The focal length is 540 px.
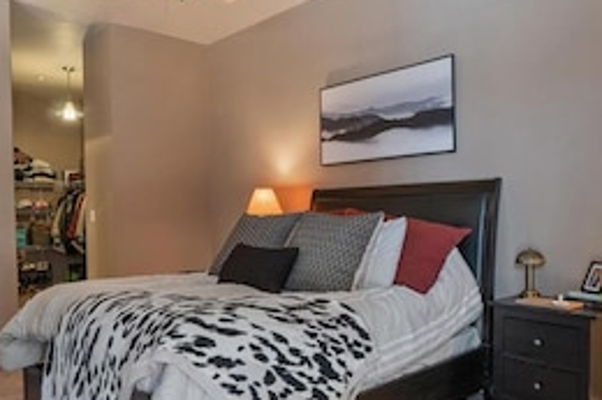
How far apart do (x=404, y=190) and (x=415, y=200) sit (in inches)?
5.7

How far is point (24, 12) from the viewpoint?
4.81 meters

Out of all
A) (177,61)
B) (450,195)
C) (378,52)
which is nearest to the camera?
(450,195)

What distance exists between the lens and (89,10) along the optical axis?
4.78m

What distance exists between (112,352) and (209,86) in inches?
157

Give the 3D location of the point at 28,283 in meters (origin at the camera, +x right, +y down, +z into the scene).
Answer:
(-3.95, 1.24, 7.84)

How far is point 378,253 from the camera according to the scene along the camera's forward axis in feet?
9.85

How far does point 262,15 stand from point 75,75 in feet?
11.1

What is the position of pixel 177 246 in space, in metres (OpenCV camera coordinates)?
(-1.23, 0.48, 5.37)

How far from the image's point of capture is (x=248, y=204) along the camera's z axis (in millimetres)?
4914

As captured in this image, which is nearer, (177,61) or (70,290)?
(70,290)

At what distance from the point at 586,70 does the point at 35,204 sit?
7.82 meters

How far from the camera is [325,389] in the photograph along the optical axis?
6.64 feet

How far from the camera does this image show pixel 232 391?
1.77 metres

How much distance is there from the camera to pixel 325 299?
2.53 metres

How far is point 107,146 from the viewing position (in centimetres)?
506

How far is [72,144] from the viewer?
351 inches

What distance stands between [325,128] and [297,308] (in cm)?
229

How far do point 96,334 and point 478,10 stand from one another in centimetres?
285

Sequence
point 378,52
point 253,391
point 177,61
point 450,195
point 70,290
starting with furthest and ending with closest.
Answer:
point 177,61 > point 378,52 > point 450,195 > point 70,290 > point 253,391

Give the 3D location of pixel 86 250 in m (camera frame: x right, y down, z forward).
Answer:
(-2.26, 0.56, 5.71)

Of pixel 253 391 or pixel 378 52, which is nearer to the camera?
pixel 253 391
